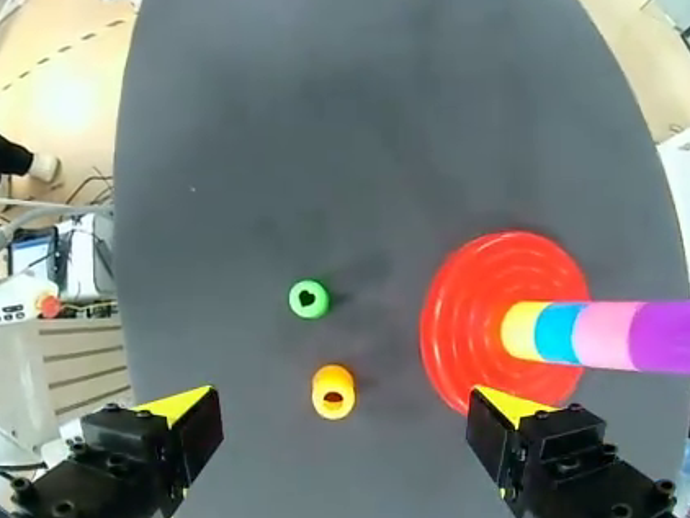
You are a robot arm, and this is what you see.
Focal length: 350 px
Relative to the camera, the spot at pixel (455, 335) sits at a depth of 250 millimetres.
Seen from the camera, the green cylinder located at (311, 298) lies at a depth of 231 millimetres.
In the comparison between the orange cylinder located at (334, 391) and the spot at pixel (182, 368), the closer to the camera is the orange cylinder located at (334, 391).
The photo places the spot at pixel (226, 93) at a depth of 302 millimetres.
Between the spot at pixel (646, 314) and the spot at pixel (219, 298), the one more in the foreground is the spot at pixel (646, 314).
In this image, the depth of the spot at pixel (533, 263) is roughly 261 millimetres.
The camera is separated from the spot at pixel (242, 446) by 255 millimetres.
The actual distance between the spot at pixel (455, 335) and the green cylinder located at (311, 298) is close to 113 millimetres.
